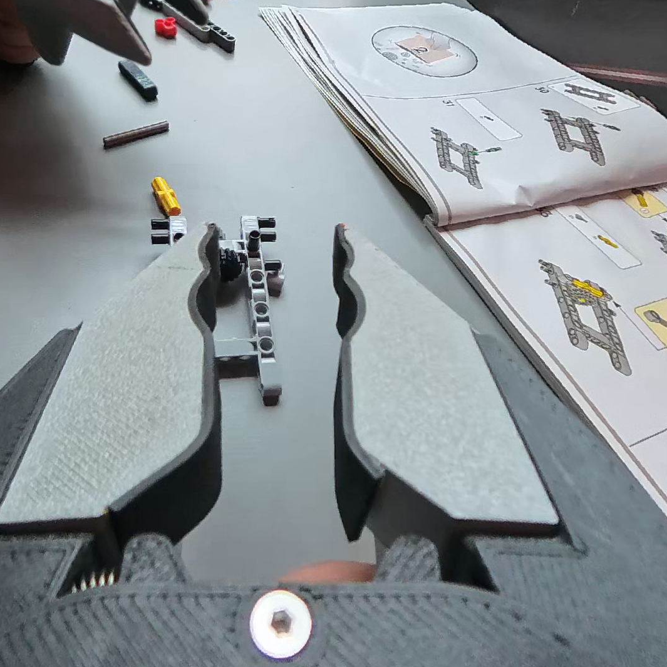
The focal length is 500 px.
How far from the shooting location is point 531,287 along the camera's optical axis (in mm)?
258

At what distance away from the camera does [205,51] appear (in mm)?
333

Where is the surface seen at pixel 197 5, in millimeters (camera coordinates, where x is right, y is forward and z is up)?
(-65, 217, 156)

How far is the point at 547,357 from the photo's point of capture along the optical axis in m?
0.23

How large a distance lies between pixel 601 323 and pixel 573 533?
0.21 metres

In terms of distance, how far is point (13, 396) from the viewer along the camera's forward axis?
7.6 centimetres

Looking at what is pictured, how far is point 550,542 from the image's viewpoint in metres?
0.07

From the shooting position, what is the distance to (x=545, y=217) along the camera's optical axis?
0.29m

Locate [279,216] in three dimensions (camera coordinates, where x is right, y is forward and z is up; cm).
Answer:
(-2.9, 25.5, 6.3)

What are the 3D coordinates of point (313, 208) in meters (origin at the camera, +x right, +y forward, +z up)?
(-0.012, 0.264, 0.069)

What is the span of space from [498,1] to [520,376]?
18.93 inches

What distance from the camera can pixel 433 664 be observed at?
52 mm

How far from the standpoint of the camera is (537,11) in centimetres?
41.0

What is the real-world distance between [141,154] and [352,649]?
0.27 metres

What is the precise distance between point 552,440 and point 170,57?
13.70 inches

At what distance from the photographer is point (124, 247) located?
222mm
